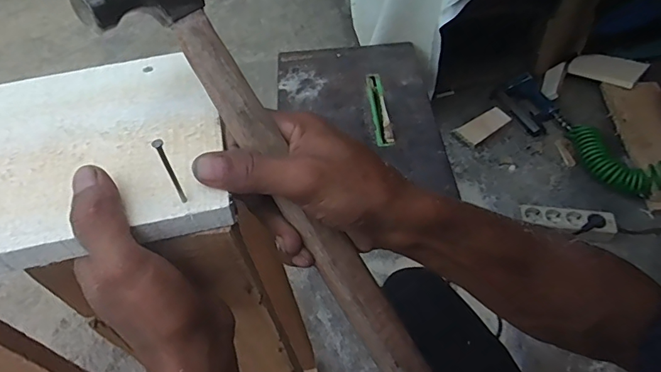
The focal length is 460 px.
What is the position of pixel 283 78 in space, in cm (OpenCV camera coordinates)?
(-10.7, -24.6, 104.5)

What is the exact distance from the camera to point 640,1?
1.250 m

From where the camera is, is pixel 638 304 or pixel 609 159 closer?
pixel 638 304

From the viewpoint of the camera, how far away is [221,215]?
263 mm

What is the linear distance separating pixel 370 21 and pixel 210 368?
3.540ft

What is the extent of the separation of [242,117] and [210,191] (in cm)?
4.7

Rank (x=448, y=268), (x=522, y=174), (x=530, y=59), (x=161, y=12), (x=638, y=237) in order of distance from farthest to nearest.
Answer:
(x=530, y=59)
(x=522, y=174)
(x=638, y=237)
(x=448, y=268)
(x=161, y=12)

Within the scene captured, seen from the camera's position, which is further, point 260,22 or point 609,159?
point 260,22

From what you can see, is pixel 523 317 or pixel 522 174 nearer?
pixel 523 317

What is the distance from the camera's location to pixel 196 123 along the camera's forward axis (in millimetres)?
297

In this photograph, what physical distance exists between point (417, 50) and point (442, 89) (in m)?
0.249

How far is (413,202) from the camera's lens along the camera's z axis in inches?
10.94

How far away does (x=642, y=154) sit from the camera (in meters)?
1.043

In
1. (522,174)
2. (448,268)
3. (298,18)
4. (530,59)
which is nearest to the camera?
(448,268)

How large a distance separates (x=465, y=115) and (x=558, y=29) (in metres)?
0.315

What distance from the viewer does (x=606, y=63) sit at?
46.85 inches

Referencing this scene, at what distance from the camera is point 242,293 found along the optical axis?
1.077ft

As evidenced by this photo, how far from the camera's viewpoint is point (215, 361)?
0.266m

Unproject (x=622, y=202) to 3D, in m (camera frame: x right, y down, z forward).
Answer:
(0.646, 0.036, 1.010)

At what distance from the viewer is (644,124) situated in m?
1.053

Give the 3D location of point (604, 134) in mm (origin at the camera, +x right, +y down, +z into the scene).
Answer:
(675, -126, 1120)

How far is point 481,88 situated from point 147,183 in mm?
1148

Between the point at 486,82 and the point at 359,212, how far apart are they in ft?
3.633
